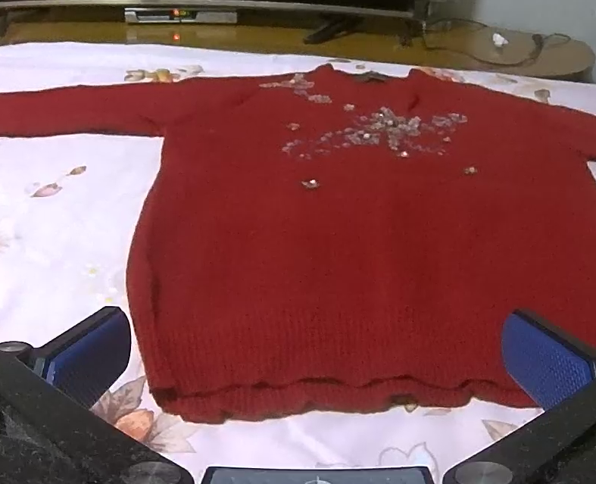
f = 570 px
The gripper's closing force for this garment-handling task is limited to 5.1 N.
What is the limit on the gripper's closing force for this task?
It is 5.1 N.
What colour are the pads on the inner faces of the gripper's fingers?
The pads on the gripper's fingers are blue.
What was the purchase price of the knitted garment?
The photo cannot show that.
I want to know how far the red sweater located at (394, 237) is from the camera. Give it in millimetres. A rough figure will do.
About 426 mm.
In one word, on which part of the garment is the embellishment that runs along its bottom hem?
Chest.
